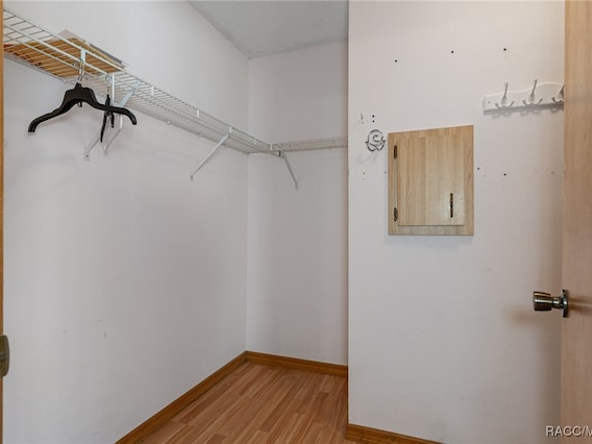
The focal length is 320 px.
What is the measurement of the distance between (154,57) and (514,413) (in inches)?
102

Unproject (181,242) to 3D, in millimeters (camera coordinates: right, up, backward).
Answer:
(-735, -130, -2054)

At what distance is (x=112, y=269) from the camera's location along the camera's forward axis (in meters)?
1.58

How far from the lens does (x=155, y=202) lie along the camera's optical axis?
1.84 m

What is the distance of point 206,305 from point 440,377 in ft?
5.03

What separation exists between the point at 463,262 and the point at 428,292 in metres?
0.23

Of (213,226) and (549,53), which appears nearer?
(549,53)

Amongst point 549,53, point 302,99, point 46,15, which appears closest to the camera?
point 46,15

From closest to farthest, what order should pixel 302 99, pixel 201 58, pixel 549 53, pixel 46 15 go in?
pixel 46 15, pixel 549 53, pixel 201 58, pixel 302 99

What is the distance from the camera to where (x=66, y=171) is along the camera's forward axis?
4.47 feet

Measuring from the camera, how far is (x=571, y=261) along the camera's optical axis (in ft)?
2.85

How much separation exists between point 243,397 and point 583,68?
2.37 m

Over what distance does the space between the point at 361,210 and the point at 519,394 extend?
3.73 ft

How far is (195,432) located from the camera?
6.00 feet

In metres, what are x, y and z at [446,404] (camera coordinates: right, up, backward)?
(0.75, -0.92, -1.63)

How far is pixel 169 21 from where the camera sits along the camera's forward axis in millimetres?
1926

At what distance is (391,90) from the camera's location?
1738 mm

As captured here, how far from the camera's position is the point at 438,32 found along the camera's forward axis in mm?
1653

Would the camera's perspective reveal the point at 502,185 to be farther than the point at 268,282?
No

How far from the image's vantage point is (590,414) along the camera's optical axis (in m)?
0.70

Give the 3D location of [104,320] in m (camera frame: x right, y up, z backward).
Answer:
(-0.93, -0.48, -1.54)

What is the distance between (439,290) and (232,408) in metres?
1.49
